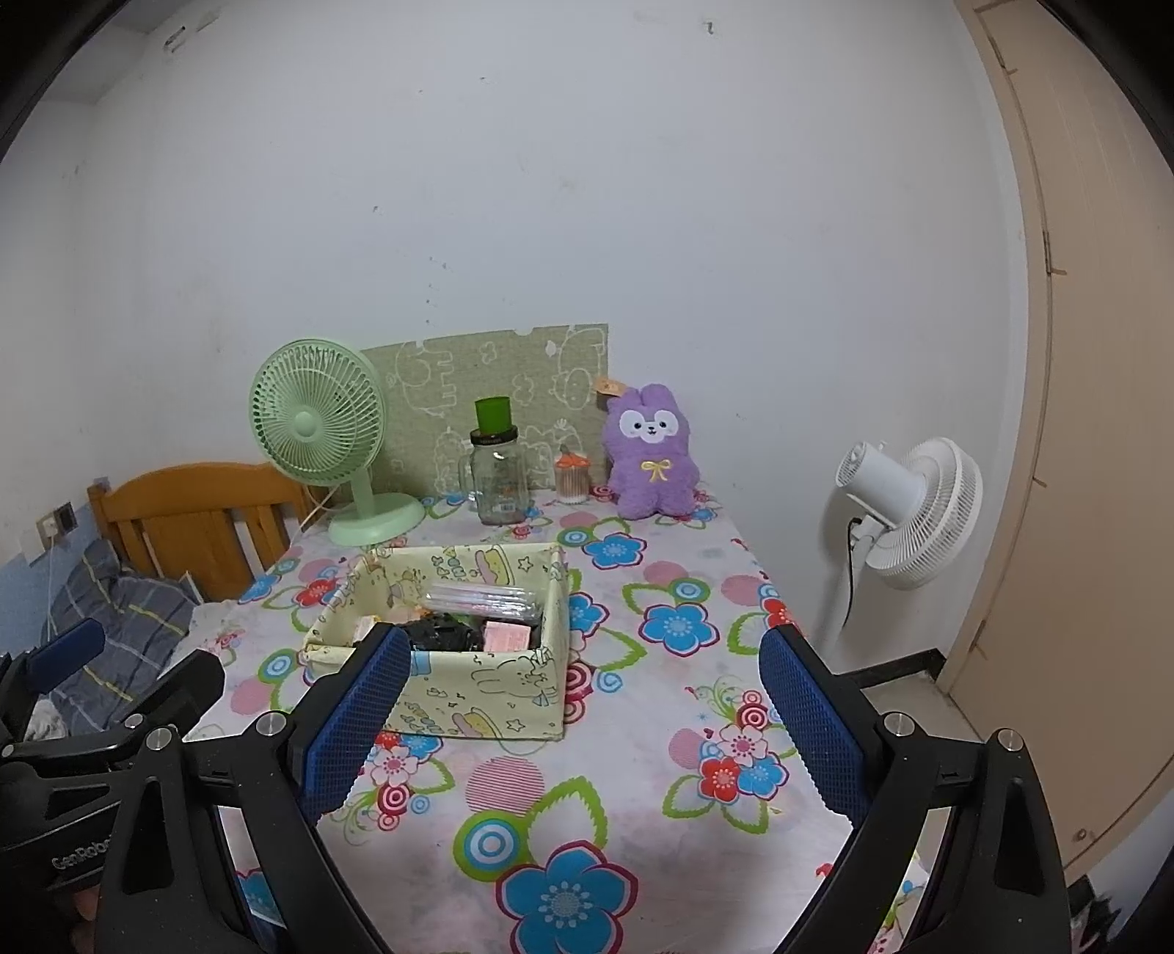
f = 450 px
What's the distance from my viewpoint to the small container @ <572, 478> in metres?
0.716
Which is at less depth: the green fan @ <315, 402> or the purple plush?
green fan
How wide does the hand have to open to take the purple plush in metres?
0.119
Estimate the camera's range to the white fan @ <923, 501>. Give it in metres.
0.606
